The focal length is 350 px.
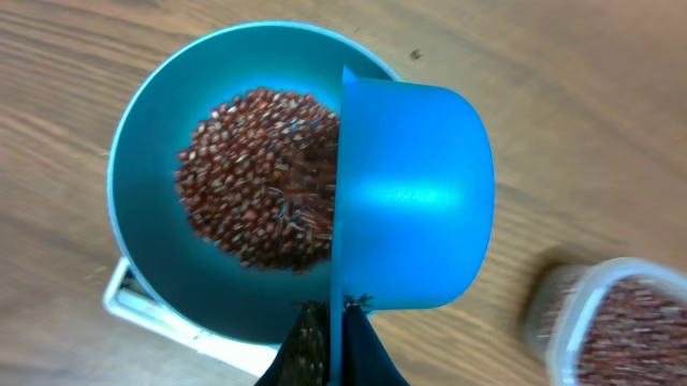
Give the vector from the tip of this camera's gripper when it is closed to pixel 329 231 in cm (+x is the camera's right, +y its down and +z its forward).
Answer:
(-0.8, -0.8, 13.7)

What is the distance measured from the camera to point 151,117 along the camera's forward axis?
0.181 metres

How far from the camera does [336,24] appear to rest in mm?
278

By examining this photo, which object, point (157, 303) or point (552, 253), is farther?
point (552, 253)

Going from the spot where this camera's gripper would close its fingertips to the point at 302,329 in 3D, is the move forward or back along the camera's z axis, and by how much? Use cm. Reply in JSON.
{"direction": "back", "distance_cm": 2.2}

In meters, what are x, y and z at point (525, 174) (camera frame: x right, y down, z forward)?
(0.160, -0.015, 0.300)

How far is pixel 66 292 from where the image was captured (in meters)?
0.260

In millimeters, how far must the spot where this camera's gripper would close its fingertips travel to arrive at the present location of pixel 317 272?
135

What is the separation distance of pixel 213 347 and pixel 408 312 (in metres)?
0.156

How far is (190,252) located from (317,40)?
0.471ft

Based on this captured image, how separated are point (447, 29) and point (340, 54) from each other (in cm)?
14.8

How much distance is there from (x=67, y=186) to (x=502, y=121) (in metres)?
0.350

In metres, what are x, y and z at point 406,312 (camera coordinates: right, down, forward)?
(0.055, 0.102, 0.291)

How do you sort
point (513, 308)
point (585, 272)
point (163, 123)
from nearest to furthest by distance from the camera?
point (163, 123), point (585, 272), point (513, 308)

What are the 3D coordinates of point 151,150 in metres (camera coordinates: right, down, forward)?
(-0.103, -0.022, 0.190)

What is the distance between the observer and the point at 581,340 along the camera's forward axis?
231mm

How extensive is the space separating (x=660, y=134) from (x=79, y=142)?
0.491 metres

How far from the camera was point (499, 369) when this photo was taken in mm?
303

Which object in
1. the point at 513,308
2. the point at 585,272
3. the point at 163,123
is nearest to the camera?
the point at 163,123

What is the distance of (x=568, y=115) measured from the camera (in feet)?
0.997

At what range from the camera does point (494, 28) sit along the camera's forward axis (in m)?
0.294

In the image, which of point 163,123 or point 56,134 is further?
point 56,134

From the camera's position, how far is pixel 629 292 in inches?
10.75

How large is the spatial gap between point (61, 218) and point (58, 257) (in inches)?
1.18

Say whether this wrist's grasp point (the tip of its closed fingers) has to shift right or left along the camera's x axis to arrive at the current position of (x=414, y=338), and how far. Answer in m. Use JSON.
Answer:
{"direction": "right", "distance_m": 0.063}

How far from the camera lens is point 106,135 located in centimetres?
26.0

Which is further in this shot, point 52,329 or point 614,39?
point 614,39
